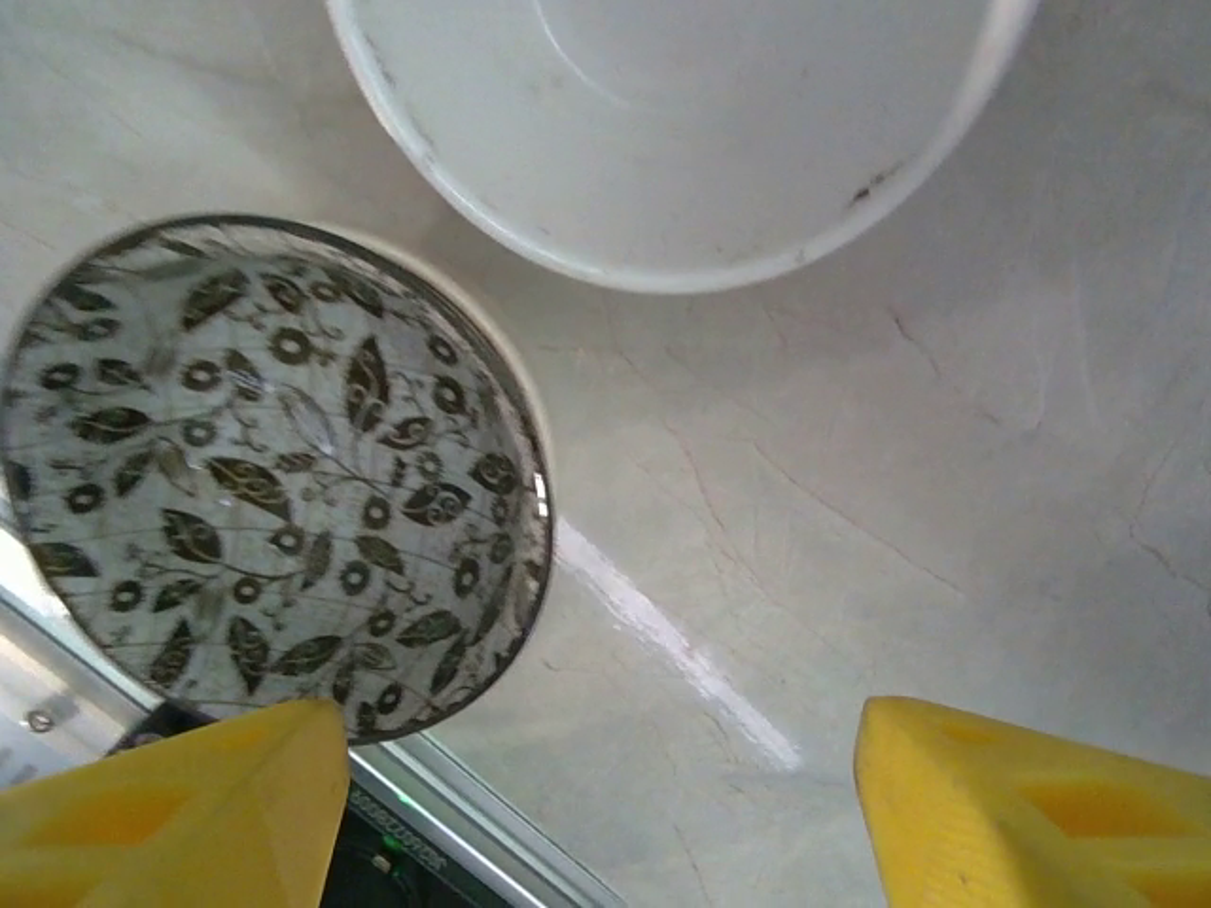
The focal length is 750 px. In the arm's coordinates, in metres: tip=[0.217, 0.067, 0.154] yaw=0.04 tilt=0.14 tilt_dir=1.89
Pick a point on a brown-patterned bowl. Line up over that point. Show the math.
Brown-patterned bowl: pixel (275, 468)
Where the gripper would land: (615, 427)
Error right in the image ≈ -0.088 m
Error up in the image ≈ -0.001 m
Image right, in the arm's axes = (cos(yaw), sin(yaw)) = (cos(0.04), sin(0.04)) = (0.999, 0.040)
Image up, in the arm's axes = (-sin(yaw), cos(yaw)) = (-0.040, 0.999)
Move = error right · image right + error up · image up = -0.088 · (0.999, 0.040) + (-0.001) · (-0.040, 0.999) = (-0.088, -0.005) m
Target = tip + move = (0.217, 0.067) + (-0.088, -0.005) = (0.129, 0.062) m
Length of the move = √((-0.088)² + (-0.005)²) = 0.088 m
Lined up to begin with (within 0.02 m)? 0.088 ≥ 0.02, so no
